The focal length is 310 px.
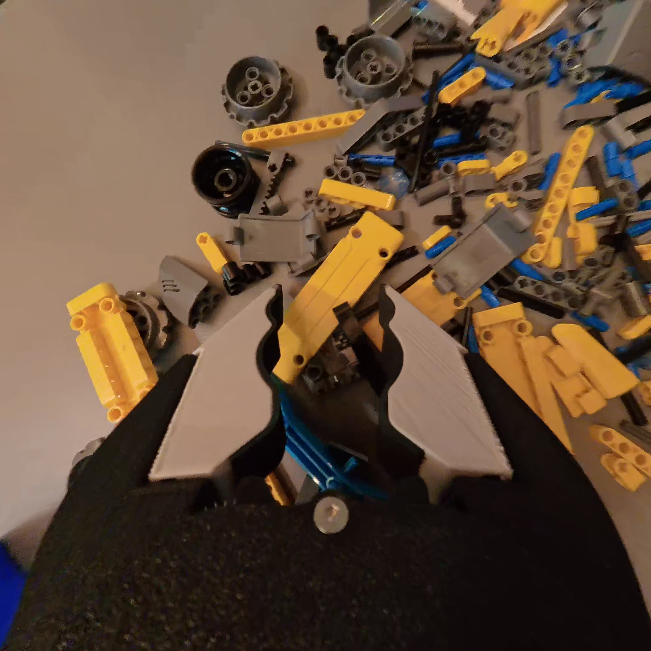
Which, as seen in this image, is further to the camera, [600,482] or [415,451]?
[600,482]

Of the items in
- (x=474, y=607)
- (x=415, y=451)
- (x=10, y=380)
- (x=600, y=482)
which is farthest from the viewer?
(x=10, y=380)

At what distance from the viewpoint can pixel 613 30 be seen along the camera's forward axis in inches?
5.33

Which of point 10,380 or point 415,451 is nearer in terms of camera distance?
point 415,451

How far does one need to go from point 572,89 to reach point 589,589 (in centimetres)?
21.2

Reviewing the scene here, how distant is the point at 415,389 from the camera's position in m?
0.081

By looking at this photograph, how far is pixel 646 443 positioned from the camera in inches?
5.35

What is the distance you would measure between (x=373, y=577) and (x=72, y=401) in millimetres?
192

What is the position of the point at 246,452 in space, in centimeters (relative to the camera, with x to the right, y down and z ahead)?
(-1.7, 2.7, 6.7)

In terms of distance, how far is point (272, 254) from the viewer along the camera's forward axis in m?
0.156

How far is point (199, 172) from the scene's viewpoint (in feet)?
0.506

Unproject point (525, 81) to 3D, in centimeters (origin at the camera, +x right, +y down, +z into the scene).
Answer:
(10.1, -12.3, 14.9)

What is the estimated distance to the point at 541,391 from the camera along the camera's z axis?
137mm

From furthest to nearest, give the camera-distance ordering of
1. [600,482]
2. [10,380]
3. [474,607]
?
[10,380] > [600,482] > [474,607]

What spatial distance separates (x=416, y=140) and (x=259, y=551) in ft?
0.596

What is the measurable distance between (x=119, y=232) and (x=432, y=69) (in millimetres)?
193

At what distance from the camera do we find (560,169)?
144mm

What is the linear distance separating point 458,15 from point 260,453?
0.235m

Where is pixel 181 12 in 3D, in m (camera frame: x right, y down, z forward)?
(-0.086, -0.187, 0.182)

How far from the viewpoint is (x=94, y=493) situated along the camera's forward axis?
0.060m

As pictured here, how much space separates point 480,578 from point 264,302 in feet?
0.320

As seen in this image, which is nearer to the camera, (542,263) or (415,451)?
(415,451)

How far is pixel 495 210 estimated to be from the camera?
13.6 cm
